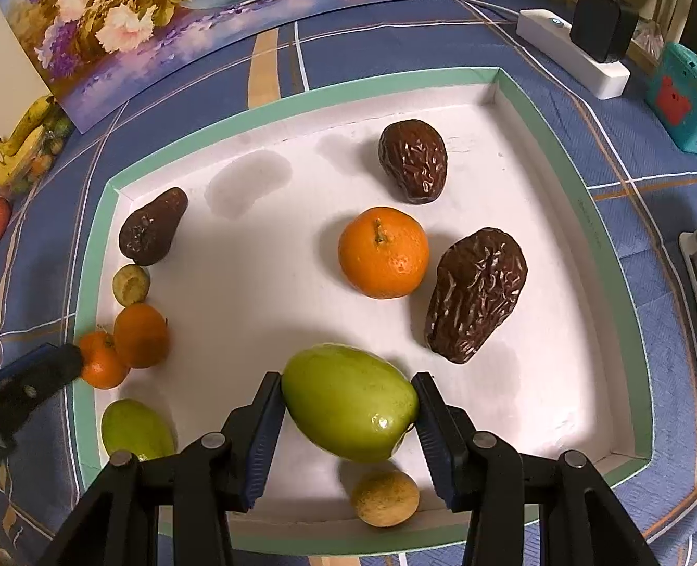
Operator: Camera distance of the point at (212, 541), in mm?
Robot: approx. 41 millimetres
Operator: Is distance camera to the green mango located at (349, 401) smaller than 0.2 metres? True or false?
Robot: true
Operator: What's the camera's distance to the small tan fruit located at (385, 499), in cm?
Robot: approx. 10.0 centimetres
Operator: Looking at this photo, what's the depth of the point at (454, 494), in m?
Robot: approx. 0.062 metres
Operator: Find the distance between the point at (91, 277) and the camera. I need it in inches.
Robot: approx. 6.5 inches
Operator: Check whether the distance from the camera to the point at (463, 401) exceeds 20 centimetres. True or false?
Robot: false
